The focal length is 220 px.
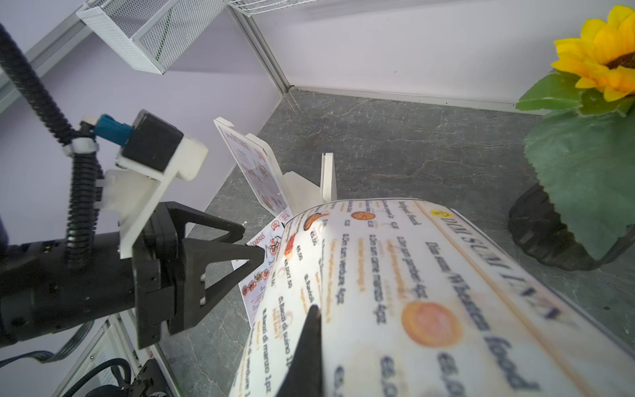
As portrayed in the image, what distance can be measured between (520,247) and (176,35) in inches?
24.83

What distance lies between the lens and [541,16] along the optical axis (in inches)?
12.13

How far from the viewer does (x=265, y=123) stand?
2.449ft

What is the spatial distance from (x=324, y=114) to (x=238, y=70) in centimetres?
27.5

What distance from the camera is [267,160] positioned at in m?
0.303

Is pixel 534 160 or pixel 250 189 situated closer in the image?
pixel 534 160

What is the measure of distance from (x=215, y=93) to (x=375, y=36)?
16.65 inches

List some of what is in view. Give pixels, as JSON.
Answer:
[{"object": "sunflower", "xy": [597, 59]}]

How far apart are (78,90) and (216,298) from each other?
50.9 cm

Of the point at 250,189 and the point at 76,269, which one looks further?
the point at 250,189

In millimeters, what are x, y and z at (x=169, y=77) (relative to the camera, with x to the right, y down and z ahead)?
(-347, -251, 516)

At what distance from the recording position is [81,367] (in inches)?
20.76

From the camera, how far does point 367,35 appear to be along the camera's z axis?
1.545ft

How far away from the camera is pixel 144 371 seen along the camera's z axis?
1.473 ft

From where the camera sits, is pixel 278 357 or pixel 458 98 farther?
pixel 458 98

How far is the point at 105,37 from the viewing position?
39.8 cm

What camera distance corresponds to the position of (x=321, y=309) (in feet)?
0.259

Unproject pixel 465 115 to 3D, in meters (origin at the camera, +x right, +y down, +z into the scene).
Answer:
(0.290, -0.142, 0.440)
